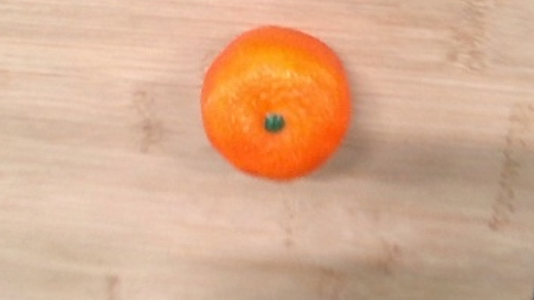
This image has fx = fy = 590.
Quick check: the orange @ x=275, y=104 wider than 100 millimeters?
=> No.
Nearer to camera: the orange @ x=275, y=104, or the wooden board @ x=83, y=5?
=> The orange.
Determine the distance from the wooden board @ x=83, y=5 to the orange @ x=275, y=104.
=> 119 millimeters.
